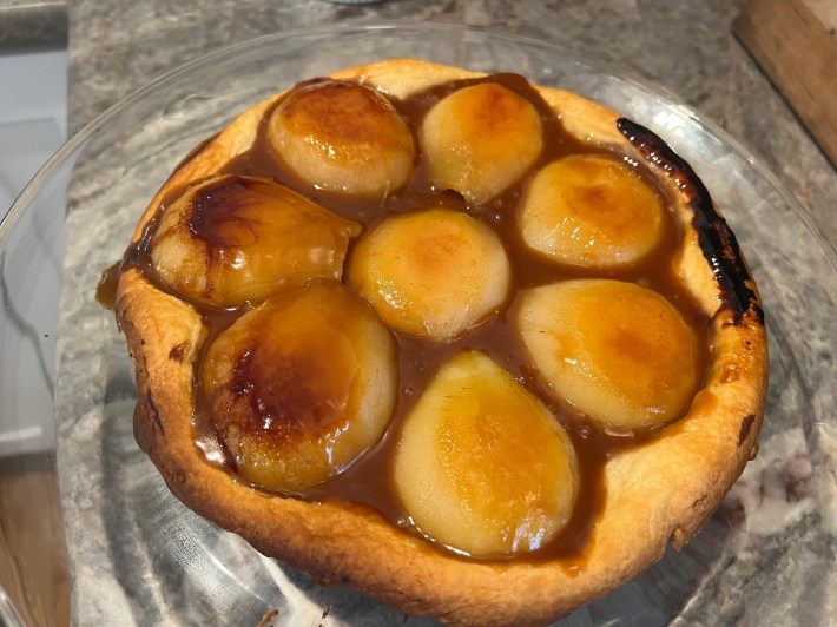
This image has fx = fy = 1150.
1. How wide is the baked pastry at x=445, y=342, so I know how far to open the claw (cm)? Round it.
It's about 23 centimetres across.
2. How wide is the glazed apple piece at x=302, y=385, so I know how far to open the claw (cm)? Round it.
It's about 6 centimetres across.
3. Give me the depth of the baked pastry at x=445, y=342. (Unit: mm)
It's 402 millimetres away.
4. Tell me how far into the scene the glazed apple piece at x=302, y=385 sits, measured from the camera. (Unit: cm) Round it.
Approximately 37 centimetres.
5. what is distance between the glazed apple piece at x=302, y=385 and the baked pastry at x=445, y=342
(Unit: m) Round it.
It comes to 0.06 metres.
